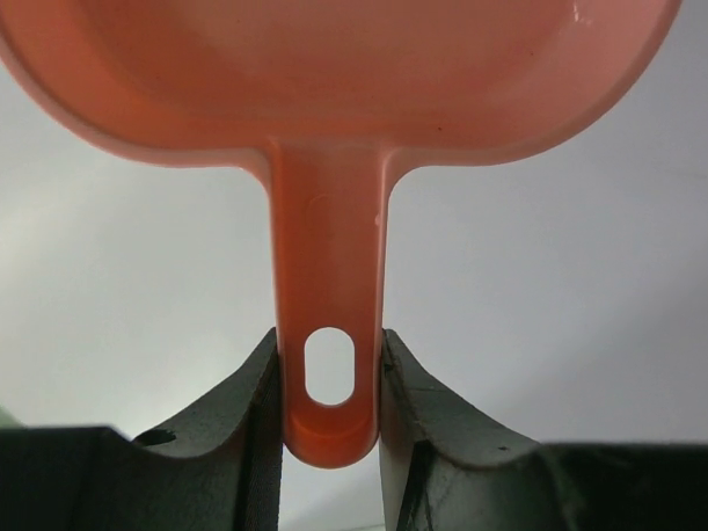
**To reach the handle, which vertical direction in the picture must the pink dustpan travel?
A: down
B: up**
A: down

**Would the robot find the handle too wide for its fingers, which open to 10 mm?
A: No
B: Yes**
B: Yes

